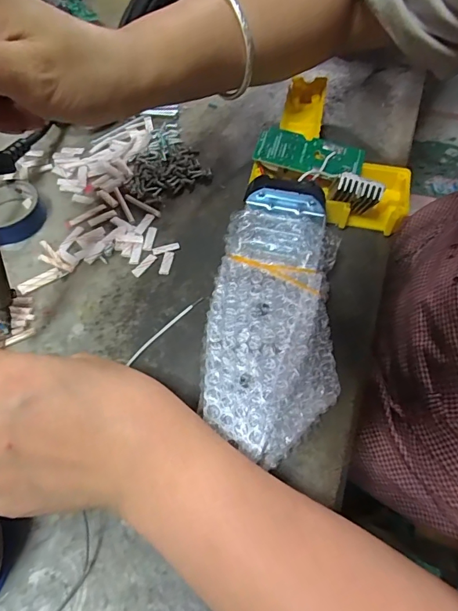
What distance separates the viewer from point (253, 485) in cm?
18.7

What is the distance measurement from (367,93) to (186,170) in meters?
0.207

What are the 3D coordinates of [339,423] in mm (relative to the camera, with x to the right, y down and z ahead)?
(64, 69, 248)

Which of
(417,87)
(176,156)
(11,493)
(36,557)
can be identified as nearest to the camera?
(11,493)

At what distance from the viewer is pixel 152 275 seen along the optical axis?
0.307m

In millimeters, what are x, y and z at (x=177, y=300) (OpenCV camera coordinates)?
(-36, -3, 295)

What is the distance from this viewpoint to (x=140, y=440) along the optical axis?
0.597ft

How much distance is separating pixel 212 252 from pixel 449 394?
0.803 ft

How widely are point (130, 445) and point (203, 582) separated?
0.062 meters

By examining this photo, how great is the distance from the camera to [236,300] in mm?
265

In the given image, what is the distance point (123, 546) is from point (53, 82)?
0.744ft

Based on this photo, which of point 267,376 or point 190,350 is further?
point 190,350

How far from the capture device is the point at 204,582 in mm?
173

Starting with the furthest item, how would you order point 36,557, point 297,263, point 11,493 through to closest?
1. point 297,263
2. point 36,557
3. point 11,493

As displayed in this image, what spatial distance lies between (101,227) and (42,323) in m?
0.089

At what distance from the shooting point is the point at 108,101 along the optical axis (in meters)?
0.214

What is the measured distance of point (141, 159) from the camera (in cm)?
36.9

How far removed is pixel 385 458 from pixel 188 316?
0.288 m

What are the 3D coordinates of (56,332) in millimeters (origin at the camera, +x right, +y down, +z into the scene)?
(-116, 18, 285)

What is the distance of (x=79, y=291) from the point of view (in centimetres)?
30.2

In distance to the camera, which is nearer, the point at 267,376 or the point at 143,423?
the point at 143,423

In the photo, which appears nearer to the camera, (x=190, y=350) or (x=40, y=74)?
(x=40, y=74)

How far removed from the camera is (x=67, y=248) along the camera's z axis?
0.320 m
